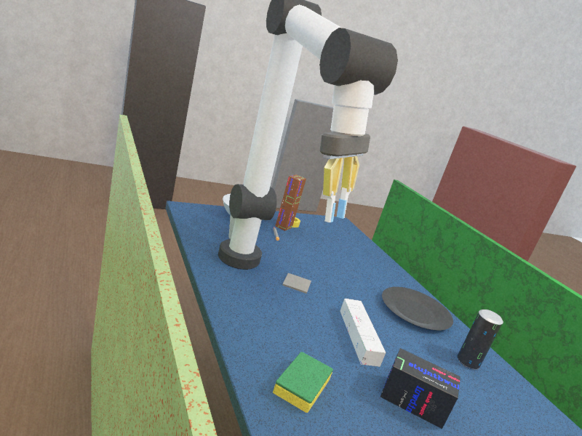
Given 400 cm, is pixel x=139, y=75 nearer the camera than that? Yes
I'd like the distance from the camera to the tile seen at x=297, y=283. (Unit: cm) Leave out the unit. 116
What distance separates the box seen at x=421, y=388 from the camera, in cm? Leave out the unit. 81
Could you figure out which of pixel x=149, y=128 and pixel x=456, y=397 is farther away? pixel x=149, y=128
Determine whether the sponge seen at x=303, y=381 is positioned farther from the camera than pixel x=130, y=53. No
